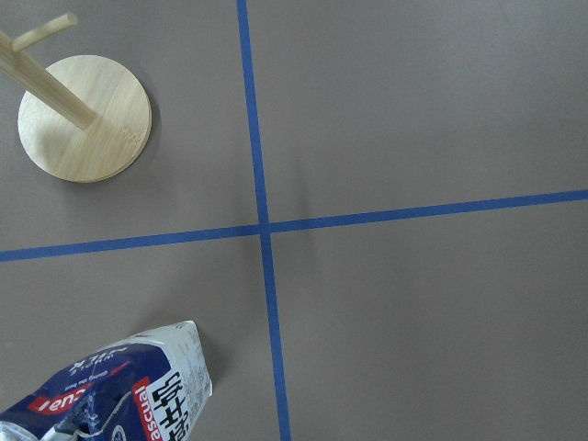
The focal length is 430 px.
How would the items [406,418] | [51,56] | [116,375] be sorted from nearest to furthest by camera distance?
[116,375]
[406,418]
[51,56]

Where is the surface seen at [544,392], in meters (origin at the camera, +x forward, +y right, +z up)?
(0.413, 0.244, -0.166)

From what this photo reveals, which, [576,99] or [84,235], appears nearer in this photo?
[84,235]

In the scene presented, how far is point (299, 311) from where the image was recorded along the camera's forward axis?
1.356 feet

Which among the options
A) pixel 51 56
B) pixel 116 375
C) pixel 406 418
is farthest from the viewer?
pixel 51 56

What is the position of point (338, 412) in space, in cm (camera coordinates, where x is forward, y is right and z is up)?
(40.5, 4.2, -18.0)

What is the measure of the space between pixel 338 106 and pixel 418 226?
14.6 cm

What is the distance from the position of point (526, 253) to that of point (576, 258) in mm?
51

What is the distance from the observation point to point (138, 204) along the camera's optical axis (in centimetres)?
41.9

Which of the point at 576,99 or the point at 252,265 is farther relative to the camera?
the point at 576,99

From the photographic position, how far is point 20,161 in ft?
1.38

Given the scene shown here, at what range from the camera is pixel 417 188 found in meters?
0.43

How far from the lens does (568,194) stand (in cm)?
43.3

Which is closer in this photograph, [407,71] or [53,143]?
[53,143]

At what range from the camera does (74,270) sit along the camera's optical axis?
0.41 meters

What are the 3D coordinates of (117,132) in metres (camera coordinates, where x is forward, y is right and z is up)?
(0.413, -0.171, 0.087)

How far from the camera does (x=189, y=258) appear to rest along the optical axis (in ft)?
1.36

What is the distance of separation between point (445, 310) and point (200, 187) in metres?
0.27

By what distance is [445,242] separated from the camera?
0.42m

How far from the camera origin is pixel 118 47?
1.429 feet

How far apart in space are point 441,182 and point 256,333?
0.779 feet

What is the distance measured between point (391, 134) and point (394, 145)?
0.01 meters

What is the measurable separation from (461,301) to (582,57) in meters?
0.29
